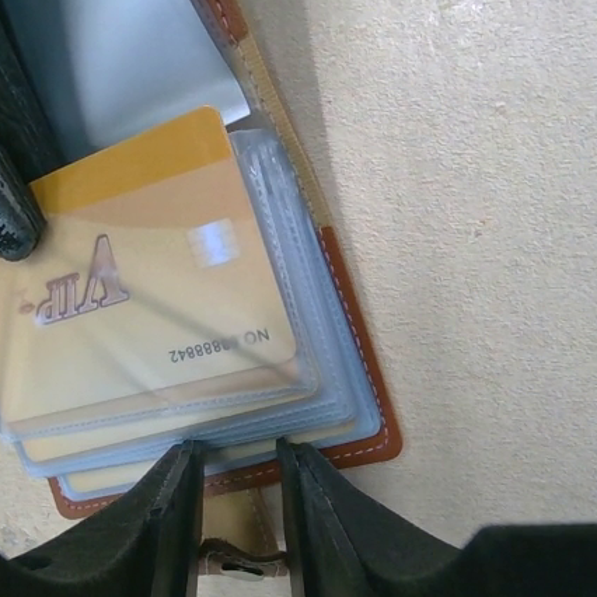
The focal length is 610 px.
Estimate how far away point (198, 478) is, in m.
0.126
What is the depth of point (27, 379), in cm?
15.2
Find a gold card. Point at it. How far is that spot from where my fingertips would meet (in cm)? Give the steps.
Where the fingertips would meet: pixel (243, 470), depth ≈ 14.6 cm
Gold card: pixel (132, 324), depth ≈ 13.8 cm
Forward = object depth − fingertip depth = 13.8 − 14.6 = -0.8 cm
Right of the fingertips ≈ -2.5 cm
Down from the fingertips ≈ -3.5 cm
Straight-line distance = √(forward² + right² + down²) = √((-0.8)² + (-2.5)² + (-3.5)²) = 4.4 cm
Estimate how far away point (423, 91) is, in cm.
13.1
